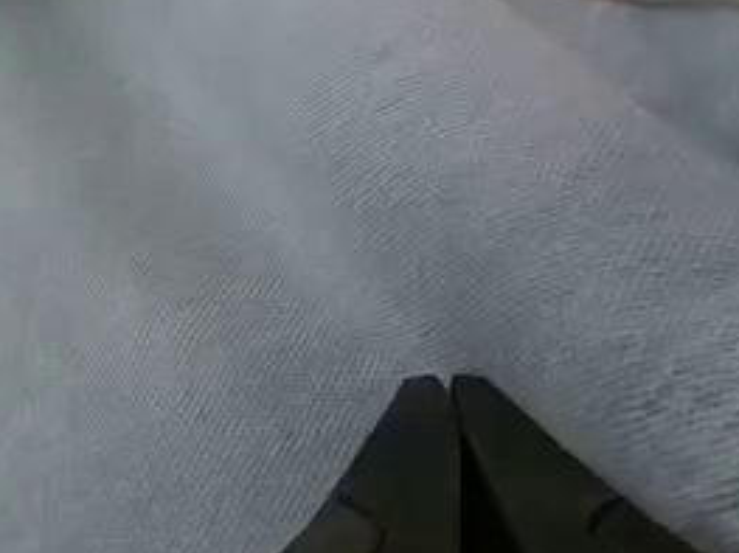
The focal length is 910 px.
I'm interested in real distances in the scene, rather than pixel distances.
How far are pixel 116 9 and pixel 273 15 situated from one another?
4.1 cm

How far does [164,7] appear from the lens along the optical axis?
0.559 ft

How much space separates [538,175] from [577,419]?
0.108 feet

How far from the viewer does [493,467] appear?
0.262 feet

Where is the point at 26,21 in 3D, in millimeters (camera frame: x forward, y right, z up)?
(187, -71, 53)

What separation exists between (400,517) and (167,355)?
8.4 centimetres

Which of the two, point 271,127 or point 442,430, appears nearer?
point 442,430

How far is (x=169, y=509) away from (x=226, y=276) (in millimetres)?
38

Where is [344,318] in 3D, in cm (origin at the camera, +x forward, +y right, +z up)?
(13.7, -0.4, -0.6)

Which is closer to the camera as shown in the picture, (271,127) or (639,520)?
(639,520)

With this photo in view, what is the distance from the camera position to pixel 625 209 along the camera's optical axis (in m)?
0.115

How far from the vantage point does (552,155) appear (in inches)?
4.80

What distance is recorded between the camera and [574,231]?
11.7 cm

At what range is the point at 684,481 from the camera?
10.1 centimetres

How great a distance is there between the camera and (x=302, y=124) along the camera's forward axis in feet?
0.480

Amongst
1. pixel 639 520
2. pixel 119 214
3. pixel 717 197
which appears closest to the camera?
pixel 639 520

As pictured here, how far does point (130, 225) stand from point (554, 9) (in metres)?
0.081

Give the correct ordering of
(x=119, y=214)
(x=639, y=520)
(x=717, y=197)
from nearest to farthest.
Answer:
(x=639, y=520), (x=717, y=197), (x=119, y=214)

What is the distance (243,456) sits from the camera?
135mm

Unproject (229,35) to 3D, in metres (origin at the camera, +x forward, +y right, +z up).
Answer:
(0.159, -0.025, 0.043)

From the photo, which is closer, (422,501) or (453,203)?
(422,501)

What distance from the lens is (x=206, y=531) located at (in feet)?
0.433

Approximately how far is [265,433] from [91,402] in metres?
0.032
